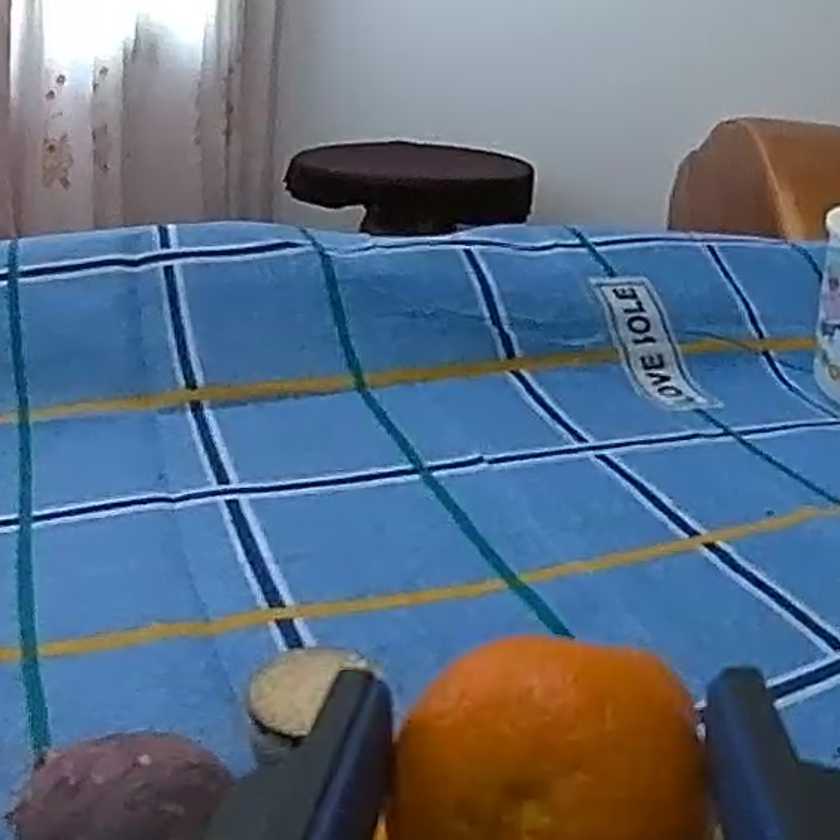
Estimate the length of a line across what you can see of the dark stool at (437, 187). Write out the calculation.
True size: about 58.7 cm
Edge pixels: (285, 187), (533, 187)
Size in the image = 533 - 285 = 248 px
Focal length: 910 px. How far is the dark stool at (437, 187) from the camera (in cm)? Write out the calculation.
Distance = focal length * true size / size in the image = 910 * 58.7 / 248 = 215.4 cm
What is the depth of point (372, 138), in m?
2.48
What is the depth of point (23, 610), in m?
0.25
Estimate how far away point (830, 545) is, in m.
0.33
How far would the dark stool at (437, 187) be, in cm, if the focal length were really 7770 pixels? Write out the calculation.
Distance = focal length * true size / size in the image = 7770 * 58.7 / 248 = 1839.1 cm
